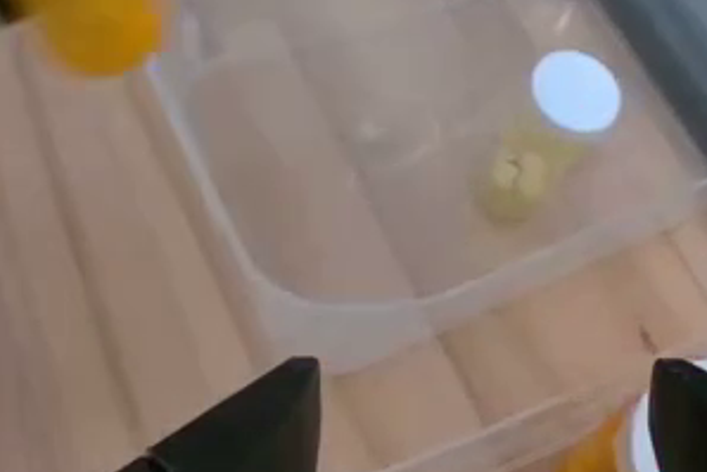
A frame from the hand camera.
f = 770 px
Where should a highlight box go to cover the small bottle at (565, 119), left or right?
right
Want the small bottle at (565, 119) closer to the image centre? Push it from which side, left or right?
right
